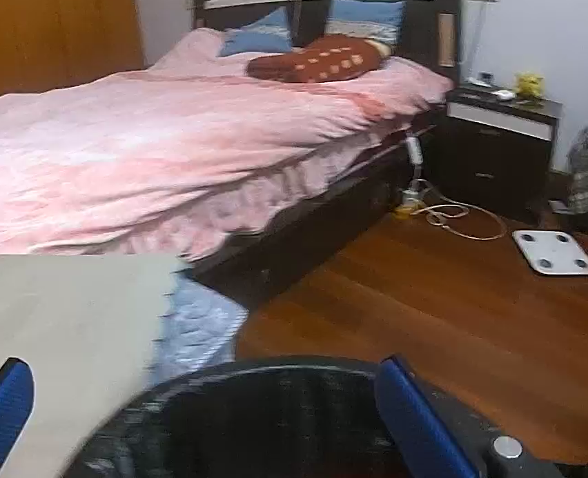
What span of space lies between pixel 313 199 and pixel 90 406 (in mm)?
996

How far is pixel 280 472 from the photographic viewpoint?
352mm

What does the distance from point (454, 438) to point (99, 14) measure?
12.675ft

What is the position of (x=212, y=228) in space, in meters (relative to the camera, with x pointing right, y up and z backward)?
(-0.193, 0.024, -0.990)

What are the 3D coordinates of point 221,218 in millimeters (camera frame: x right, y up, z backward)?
(-172, 48, -1005)

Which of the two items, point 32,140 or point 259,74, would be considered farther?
point 259,74

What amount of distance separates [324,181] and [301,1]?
4.961 ft

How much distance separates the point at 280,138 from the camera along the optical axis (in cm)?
110.2

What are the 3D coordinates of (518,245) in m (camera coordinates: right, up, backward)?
(0.868, -0.023, -1.459)

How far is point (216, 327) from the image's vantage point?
0.574 metres

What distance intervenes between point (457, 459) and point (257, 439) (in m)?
0.308

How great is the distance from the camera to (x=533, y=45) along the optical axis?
62.26 inches

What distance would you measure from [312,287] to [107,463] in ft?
3.474

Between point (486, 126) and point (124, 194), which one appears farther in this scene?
point (486, 126)

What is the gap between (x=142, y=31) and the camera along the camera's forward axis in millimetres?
3335

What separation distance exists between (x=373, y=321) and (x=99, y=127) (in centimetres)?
94.1

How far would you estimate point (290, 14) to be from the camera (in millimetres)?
2266

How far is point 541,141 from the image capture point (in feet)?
4.691

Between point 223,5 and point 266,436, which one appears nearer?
point 266,436

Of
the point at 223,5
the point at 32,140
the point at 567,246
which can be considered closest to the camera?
the point at 32,140

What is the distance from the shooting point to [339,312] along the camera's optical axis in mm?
1187

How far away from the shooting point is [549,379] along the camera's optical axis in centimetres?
92.2

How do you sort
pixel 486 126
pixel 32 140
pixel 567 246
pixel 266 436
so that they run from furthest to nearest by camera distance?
pixel 486 126 → pixel 567 246 → pixel 32 140 → pixel 266 436
